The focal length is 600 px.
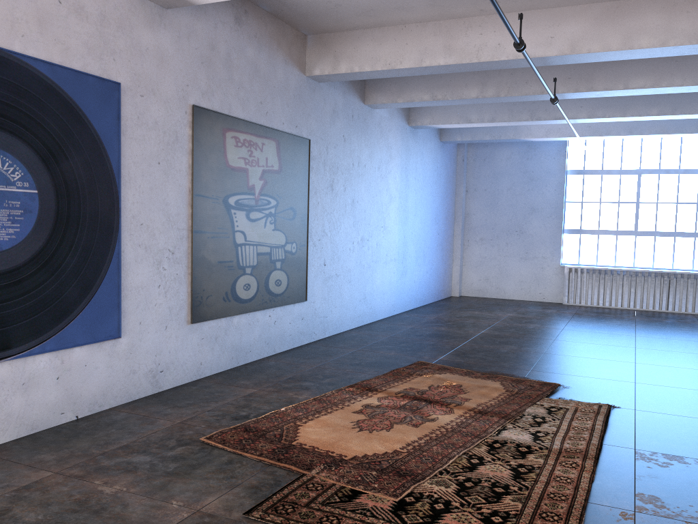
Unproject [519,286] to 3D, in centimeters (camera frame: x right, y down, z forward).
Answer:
(338, 26, 1406)

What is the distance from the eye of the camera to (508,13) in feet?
21.8

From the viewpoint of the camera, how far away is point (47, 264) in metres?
4.44

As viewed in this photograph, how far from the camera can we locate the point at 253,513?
3.26m

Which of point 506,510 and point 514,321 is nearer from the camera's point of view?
point 506,510

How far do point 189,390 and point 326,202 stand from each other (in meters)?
3.59

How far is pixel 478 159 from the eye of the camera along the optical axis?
14270mm

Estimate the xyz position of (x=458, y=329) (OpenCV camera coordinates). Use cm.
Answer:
(133, 87, 959)

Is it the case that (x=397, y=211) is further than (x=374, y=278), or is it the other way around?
(x=397, y=211)

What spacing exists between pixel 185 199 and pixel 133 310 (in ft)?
3.90

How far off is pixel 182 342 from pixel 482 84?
5.52 m

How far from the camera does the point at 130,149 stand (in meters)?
5.11

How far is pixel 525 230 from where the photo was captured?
1393 centimetres

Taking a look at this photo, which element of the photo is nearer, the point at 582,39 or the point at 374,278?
the point at 582,39

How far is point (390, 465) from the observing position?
13.0 feet

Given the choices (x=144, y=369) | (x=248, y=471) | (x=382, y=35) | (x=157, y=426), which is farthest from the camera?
(x=382, y=35)

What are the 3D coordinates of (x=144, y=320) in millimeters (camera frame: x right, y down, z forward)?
(-2051, 401, 5370)

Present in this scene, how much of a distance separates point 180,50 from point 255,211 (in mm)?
1879

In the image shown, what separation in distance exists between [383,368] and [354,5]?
13.1 feet

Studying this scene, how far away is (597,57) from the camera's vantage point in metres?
6.48

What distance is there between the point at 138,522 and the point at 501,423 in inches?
112

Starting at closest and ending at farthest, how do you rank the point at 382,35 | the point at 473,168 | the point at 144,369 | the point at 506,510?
the point at 506,510, the point at 144,369, the point at 382,35, the point at 473,168

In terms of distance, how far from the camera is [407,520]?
3.23m
